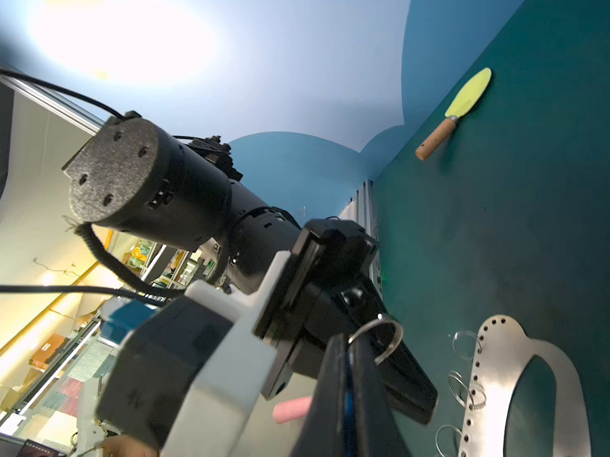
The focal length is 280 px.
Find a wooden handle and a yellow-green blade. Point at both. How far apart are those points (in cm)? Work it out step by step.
Wooden handle: at (442, 132), depth ≈ 47.1 cm
Yellow-green blade: at (472, 91), depth ≈ 48.9 cm
Difference in the image plane ≈ 9.2 cm
Depth difference = 48.9 - 47.1 = 1.8 cm
Distance = √(difference in the image plane² + depth difference²) = √(9.2² + 1.8²) = 9.4 cm
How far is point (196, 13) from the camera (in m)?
0.588
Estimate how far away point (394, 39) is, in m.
0.592
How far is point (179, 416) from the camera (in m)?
0.070
